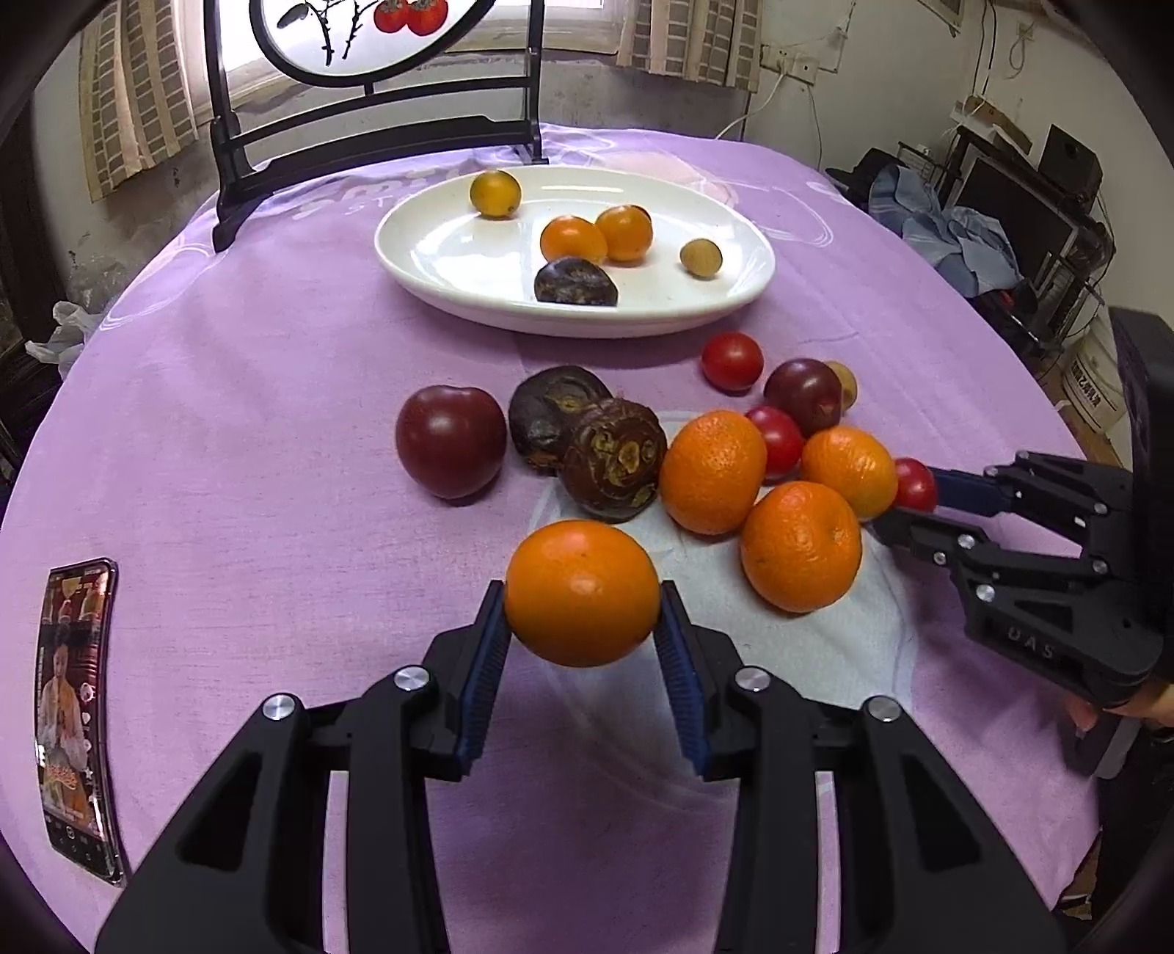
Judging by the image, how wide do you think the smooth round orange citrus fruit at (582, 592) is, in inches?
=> about 1.5 in
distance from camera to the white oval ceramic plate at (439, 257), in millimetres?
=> about 258 mm
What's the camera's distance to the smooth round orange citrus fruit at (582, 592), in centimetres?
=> about 9.7 cm
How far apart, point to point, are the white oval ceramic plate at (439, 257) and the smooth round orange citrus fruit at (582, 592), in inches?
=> about 9.9 in
